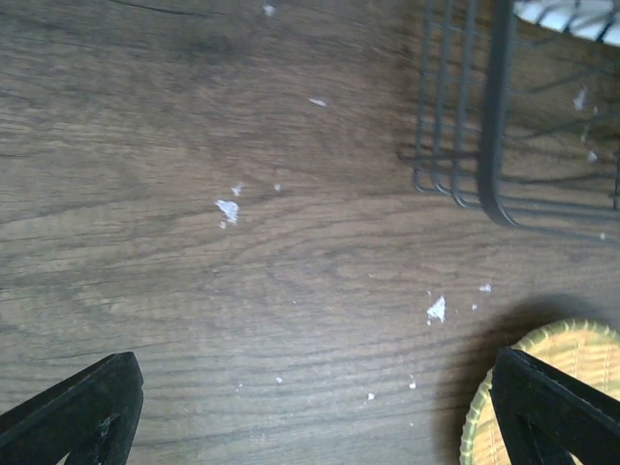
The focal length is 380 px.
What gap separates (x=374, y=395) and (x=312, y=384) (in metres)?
0.048

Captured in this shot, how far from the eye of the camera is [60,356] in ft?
0.703

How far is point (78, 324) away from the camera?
8.47 inches

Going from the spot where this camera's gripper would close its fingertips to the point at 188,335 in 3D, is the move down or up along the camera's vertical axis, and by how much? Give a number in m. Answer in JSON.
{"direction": "down", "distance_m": 0.026}

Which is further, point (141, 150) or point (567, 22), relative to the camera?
point (567, 22)

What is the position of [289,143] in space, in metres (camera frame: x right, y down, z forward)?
(-0.015, -0.057, 0.235)

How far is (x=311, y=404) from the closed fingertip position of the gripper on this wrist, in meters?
0.181

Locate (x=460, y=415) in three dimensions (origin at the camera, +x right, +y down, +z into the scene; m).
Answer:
(0.113, 0.138, 0.290)

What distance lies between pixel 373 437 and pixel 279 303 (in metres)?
0.124

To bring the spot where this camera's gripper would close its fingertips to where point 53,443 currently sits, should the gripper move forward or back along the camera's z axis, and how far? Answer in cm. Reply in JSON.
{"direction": "back", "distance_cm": 3.0}

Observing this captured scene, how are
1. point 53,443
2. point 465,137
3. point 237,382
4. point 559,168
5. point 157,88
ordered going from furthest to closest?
point 559,168
point 465,137
point 237,382
point 157,88
point 53,443

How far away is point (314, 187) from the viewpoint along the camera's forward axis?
24.2 centimetres

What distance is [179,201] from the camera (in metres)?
0.222

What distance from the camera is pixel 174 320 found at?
0.229m

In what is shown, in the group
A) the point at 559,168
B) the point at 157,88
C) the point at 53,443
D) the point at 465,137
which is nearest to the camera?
the point at 53,443

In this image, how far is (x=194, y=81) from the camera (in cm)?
21.8

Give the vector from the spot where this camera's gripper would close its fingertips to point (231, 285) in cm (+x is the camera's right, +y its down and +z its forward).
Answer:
(-5.2, -0.4, 14.0)

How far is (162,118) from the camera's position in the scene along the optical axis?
0.707ft

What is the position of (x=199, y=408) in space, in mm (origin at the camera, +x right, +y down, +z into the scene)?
(-72, 109, 238)

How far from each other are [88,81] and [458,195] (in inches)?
9.51

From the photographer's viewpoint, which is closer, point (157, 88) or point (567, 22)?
point (157, 88)

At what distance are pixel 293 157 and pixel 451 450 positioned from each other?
25.3 centimetres

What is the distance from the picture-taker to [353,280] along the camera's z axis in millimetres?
256

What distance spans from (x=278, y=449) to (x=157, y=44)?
0.866 feet

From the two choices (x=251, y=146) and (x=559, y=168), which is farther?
(x=559, y=168)

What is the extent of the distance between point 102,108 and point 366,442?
0.275m

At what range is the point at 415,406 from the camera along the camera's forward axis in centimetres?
27.9
